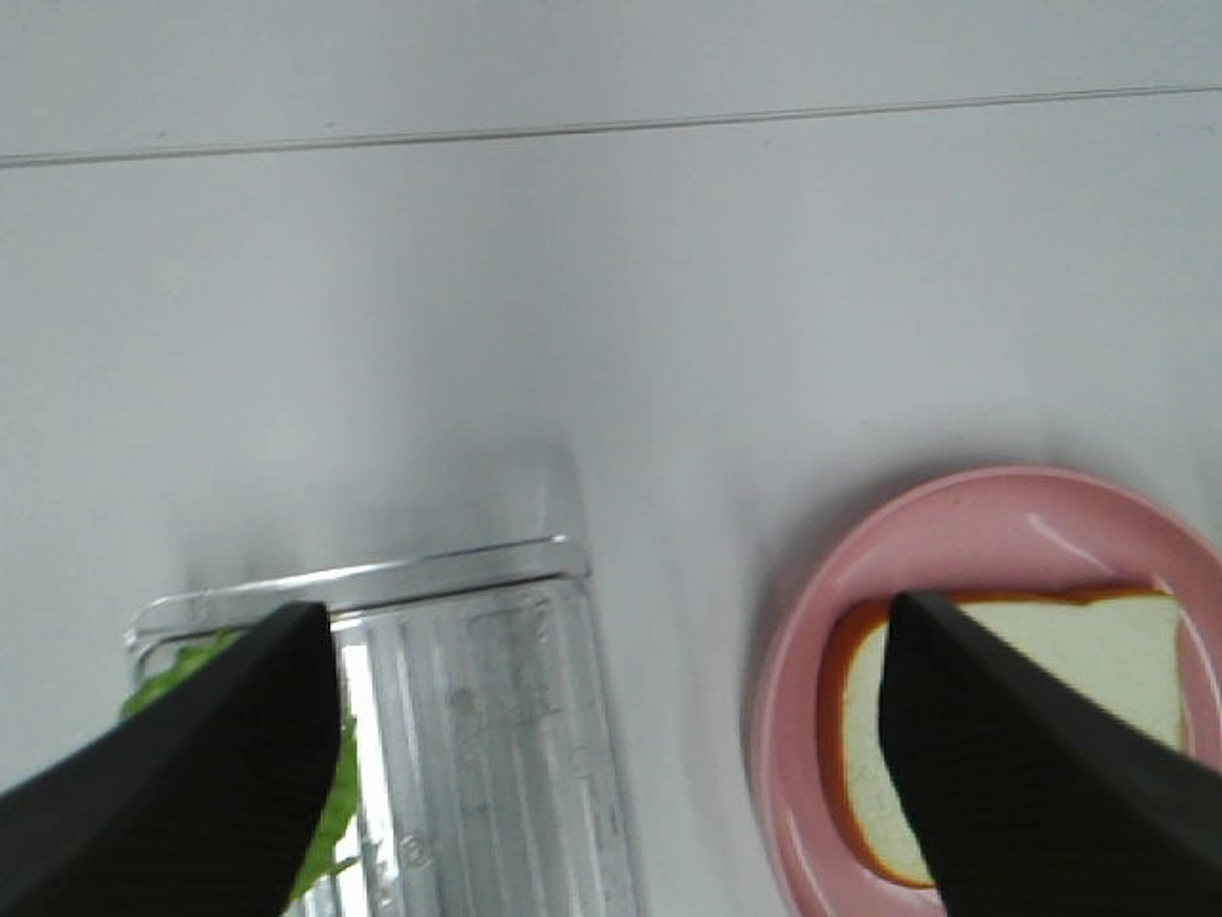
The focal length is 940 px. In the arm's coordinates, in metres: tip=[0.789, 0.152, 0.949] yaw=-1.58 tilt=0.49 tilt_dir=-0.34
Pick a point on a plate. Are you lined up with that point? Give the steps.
Plate: pixel (1016, 526)
Where the gripper would land: (488, 565)
Error right in the image ≈ 0.197 m
Error up in the image ≈ 0.016 m
Image right, in the arm's axes = (cos(yaw), sin(yaw)) = (cos(-1.58), sin(-1.58)) = (-0.009, -1.000)
Image up, in the arm's axes = (-sin(yaw), cos(yaw)) = (1.000, -0.009)
Move = error right × image right + error up × image up = 0.197 × (-0.009, -1.000) + 0.016 × (1.000, -0.009) = (0.014, -0.197) m
Goal = tip + move = (0.789, 0.152) + (0.014, -0.197) = (0.803, -0.045) m
Distance to move = √(0.014² + (-0.197)²) = 0.197 m
Lined up (within 0.02 m)? 0.197 ≥ 0.02, so no
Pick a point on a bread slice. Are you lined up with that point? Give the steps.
Bread slice: pixel (1104, 640)
Where the gripper would land: (488, 565)
Error right in the image ≈ 0.217 m
Error up in the image ≈ -0.024 m
Image right, in the arm's axes = (cos(yaw), sin(yaw)) = (cos(-1.58), sin(-1.58)) = (-0.009, -1.000)
Image up, in the arm's axes = (-sin(yaw), cos(yaw)) = (1.000, -0.009)
Move = error right × image right + error up × image up = 0.217 × (-0.009, -1.000) + (-0.024) × (1.000, -0.009) = (-0.026, -0.217) m
Goal = tip + move = (0.789, 0.152) + (-0.026, -0.217) = (0.763, -0.065) m
Distance to move = √((-0.026)² + (-0.217)²) = 0.219 m
Lined up (within 0.02 m)? 0.219 ≥ 0.02, so no
